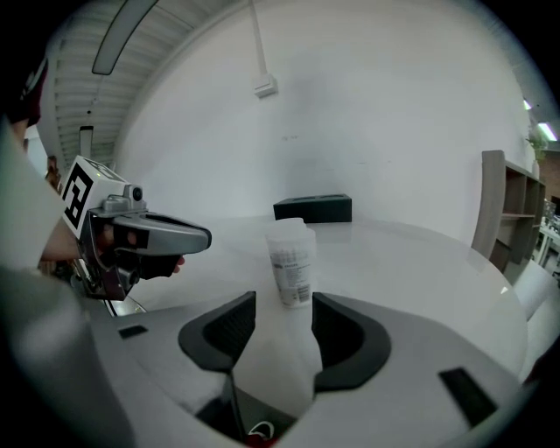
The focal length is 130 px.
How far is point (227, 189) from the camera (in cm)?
63.0
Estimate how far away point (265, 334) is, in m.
0.105
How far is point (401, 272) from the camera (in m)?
0.141
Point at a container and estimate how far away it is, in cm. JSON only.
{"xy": [290, 262], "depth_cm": 10.4}
